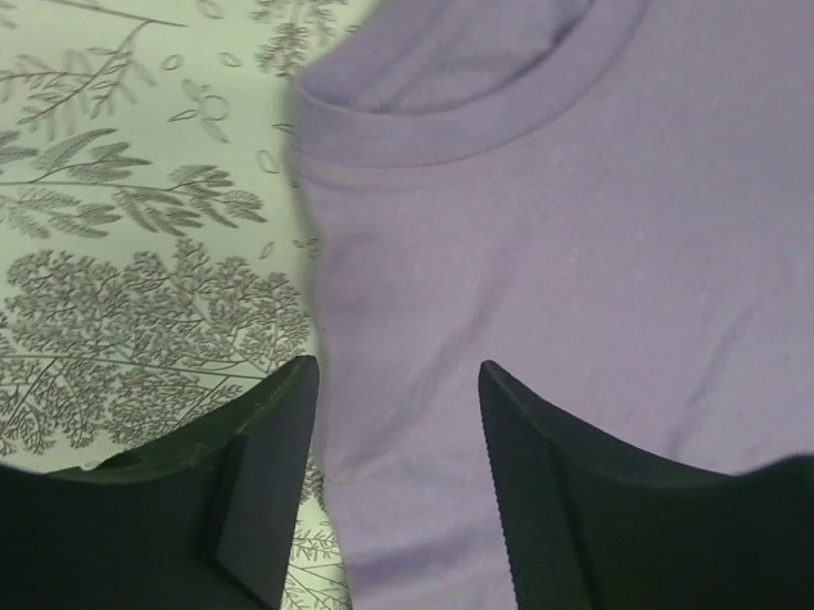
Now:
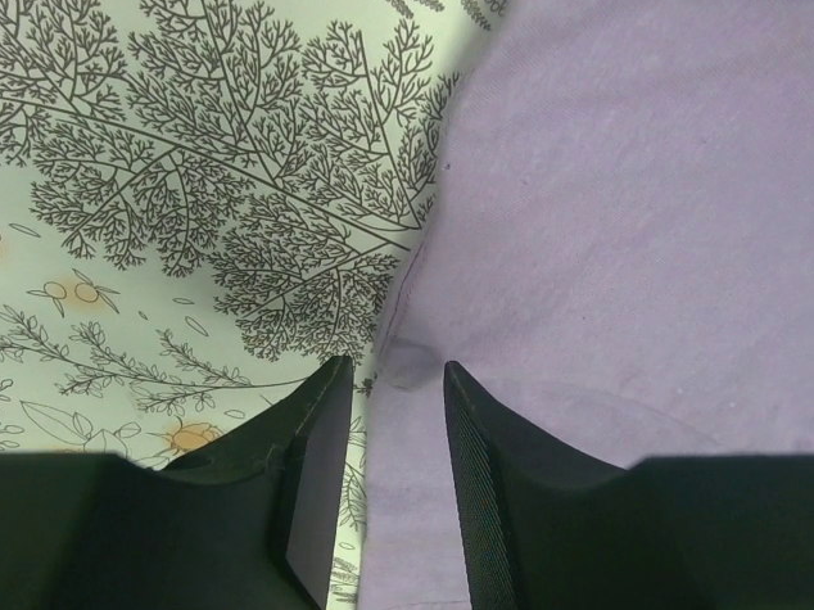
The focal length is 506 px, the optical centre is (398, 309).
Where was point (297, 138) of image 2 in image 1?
[137, 328]
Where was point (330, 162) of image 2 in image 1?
[166, 336]
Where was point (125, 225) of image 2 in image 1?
[34, 421]
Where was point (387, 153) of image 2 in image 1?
[202, 319]
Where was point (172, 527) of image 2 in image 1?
on the gripper
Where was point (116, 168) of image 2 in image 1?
[17, 385]
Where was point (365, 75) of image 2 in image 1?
[168, 276]
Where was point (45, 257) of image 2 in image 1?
out of view
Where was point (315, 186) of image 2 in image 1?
[161, 355]
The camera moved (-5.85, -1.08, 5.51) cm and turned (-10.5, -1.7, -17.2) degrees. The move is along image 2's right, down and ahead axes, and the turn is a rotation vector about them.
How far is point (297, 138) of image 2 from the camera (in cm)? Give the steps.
Match in image 1: (137, 328)
Lens distortion: small
Corrected for the turn = (137, 328) rotated by (10.5, 1.7, 17.2) degrees = (170, 159)
Disparity in x = 170 − 297 = -127 px
Pixels from centre = 170 − 398 = -228 px
Depth = (focal length × move right − pixels from centre × move ahead) ÷ disparity = (506 × (-5.85) − (-228) × 5.51) ÷ (-127) = (-2960.1 − (-1256.28)) ÷ (-127) = -1703.82 ÷ (-127) = 13.4 cm
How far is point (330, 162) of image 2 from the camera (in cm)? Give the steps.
Match in image 1: (166, 336)
Lens distortion: small
Corrected for the turn = (166, 336) rotated by (10.5, 1.7, 17.2) degrees = (196, 176)
Disparity in x = 196 − 330 = -134 px
Pixels from centre = 196 − 398 = -202 px
Depth = (focal length × move right − pixels from centre × move ahead) ÷ disparity = (506 × (-5.85) − (-202) × 5.51) ÷ (-134) = (-2960.1 − (-1113.02)) ÷ (-134) = -1847.08 ÷ (-134) = 13.8 cm
